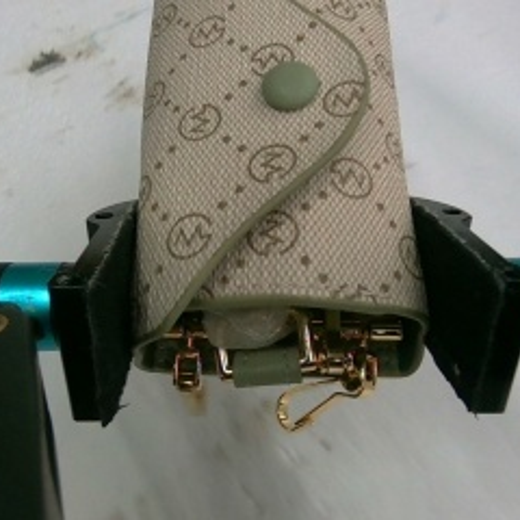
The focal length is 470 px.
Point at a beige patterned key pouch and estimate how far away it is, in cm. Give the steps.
Position in the image: (276, 211)
Edges: (141, 187), (406, 187)
Apparent size = 406 − 141 = 265 px
Real size ≈ 5.4 cm
Distance from the camera = focal length × real size ÷ apparent size = 470 × 5.4 ÷ 265 = 9.6 cm
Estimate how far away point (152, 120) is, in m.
0.100
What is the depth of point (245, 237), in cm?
8.8
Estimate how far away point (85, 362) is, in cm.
7.6
